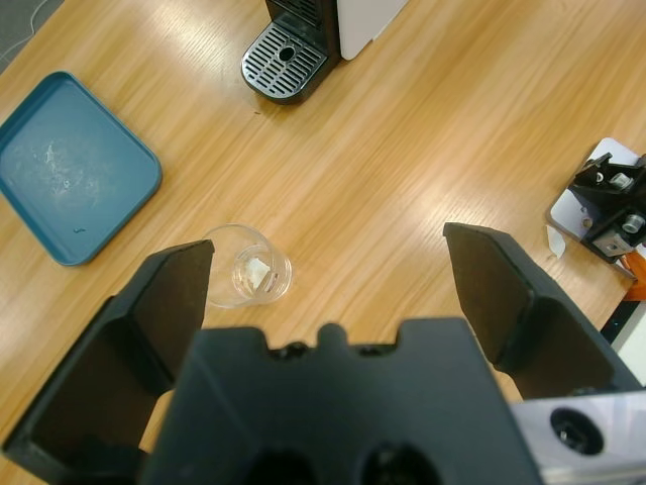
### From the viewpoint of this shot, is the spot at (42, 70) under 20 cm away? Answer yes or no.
no

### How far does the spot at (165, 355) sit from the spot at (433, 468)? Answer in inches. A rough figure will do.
~3 in

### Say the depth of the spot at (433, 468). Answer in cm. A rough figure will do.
~4 cm

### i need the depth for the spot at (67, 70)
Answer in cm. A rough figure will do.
~39 cm

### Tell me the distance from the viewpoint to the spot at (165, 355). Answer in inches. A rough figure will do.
~3 in

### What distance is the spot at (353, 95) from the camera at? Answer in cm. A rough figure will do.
~35 cm

